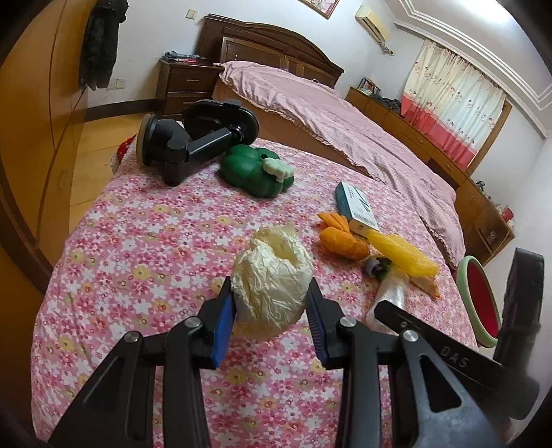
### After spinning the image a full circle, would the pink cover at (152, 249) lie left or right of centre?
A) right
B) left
B

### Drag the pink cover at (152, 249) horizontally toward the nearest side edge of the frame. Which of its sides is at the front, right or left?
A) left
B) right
A

